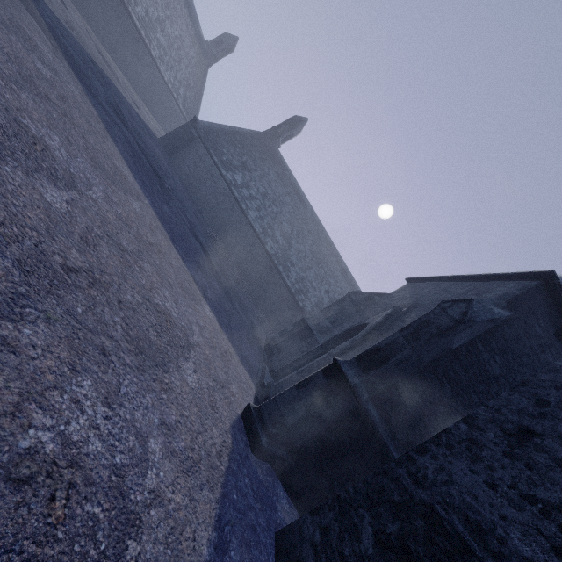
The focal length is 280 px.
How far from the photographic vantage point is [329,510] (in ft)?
14.4

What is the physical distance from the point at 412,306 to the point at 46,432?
9.92 meters

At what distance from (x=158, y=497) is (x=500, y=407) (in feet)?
16.3

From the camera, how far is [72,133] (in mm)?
5781

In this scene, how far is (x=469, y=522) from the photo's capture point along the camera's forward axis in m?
3.21

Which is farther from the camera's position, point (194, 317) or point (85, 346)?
point (194, 317)

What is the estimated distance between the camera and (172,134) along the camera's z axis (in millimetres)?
21062

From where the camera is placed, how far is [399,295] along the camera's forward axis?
39.5 feet

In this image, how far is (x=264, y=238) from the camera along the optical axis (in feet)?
70.1

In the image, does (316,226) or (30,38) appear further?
(316,226)

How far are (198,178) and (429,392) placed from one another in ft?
67.3

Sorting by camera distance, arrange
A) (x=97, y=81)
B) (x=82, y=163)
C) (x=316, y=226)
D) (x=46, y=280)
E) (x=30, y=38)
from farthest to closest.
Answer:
(x=316, y=226) → (x=97, y=81) → (x=30, y=38) → (x=82, y=163) → (x=46, y=280)

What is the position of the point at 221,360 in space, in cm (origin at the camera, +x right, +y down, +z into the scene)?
(-143, 192, 680)

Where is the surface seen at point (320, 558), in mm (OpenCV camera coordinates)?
(535, 3709, 3762)

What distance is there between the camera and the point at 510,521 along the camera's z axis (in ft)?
9.85

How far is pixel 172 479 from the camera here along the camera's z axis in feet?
10.0

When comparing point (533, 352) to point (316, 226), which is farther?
point (316, 226)

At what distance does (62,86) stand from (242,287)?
1309 cm

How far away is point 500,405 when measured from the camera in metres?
4.48

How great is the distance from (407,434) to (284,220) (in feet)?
64.4

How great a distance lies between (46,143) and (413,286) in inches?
489

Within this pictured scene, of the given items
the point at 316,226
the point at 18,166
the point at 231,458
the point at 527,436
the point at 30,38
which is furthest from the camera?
the point at 316,226

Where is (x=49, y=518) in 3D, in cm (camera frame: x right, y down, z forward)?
(-150, 154, 183)
